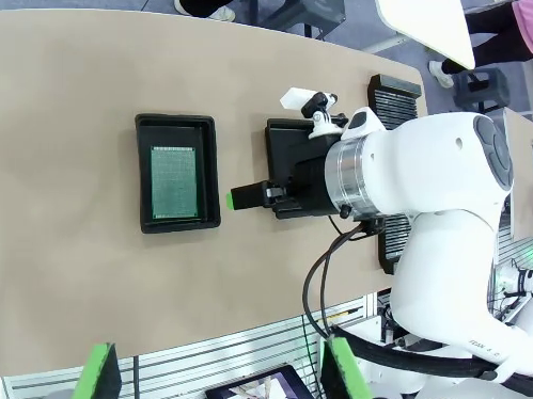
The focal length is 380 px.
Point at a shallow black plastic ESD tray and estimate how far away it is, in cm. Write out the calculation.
Position in the image: (167, 130)
Opposite edges: (175, 116), (180, 231)
Apparent size = sqrt((180 - 175)**2 + (231 - 116)**2) = 115 px
Physical size ~ 19.1 cm
Distance from the camera = focal length * physical size / apparent size = 380 * 19.1 / 115 = 63.1 cm
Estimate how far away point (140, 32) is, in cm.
59.8
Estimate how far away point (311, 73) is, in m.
0.768
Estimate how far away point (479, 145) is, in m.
0.253
